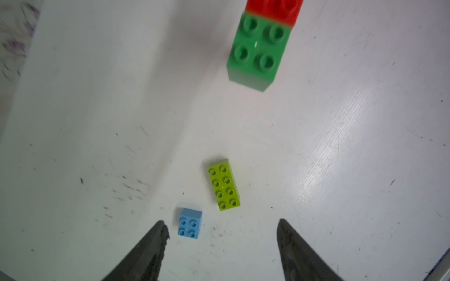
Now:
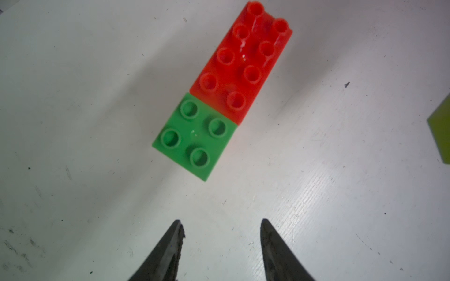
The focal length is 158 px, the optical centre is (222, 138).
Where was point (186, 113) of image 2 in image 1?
[248, 29]
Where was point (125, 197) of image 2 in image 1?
[190, 139]
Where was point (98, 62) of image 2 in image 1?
[131, 29]
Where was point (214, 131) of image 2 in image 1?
[274, 37]
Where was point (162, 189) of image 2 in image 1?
[217, 126]
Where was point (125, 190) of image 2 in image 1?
[189, 133]
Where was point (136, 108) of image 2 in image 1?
[176, 63]
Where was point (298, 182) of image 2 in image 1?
[340, 92]
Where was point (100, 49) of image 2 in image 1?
[127, 15]
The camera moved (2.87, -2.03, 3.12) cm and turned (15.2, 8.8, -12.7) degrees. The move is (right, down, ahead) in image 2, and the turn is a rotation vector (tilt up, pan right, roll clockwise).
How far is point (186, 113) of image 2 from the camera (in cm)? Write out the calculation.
Same point in image 1: (248, 29)
Lens distortion: small, but non-square pixels can throw off triangulation
Estimated depth ≈ 7.9 cm
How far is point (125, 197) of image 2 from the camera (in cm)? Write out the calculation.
Same point in image 1: (190, 139)
Lens distortion: small
Without the rotation = (190, 139) rotated by (-15.2, -8.8, 12.7) degrees = (158, 172)
Parallax in x = 158 − 125 = 33 px
Pixels from centre = 158 − 222 = -64 px
Depth = (focal length × move right − pixels from centre × move ahead) / parallax = (158 × 2.87 − (-64) × 3.12) / 33 = (453.46 − (-199.68)) / 33 = 653.14 / 33 = 19.8 cm
